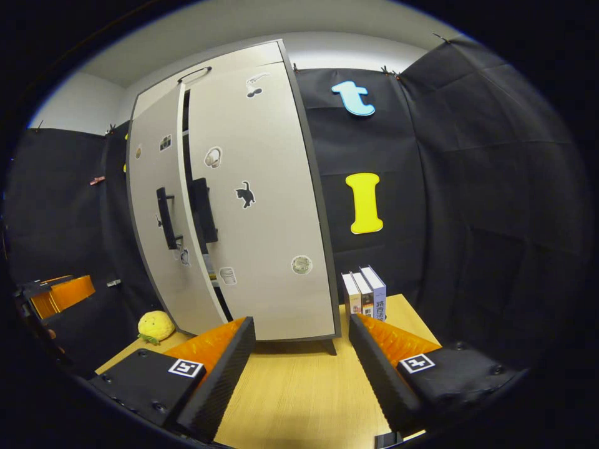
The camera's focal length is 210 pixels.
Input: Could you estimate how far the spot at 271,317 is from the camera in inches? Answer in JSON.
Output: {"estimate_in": 17.0}
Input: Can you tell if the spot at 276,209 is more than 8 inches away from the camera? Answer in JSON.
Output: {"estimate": true}
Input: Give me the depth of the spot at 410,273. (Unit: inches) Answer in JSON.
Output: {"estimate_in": 37.4}
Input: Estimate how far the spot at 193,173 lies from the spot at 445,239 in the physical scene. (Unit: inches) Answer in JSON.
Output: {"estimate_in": 41.6}
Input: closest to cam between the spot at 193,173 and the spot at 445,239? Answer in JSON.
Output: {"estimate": "spot at 193,173"}
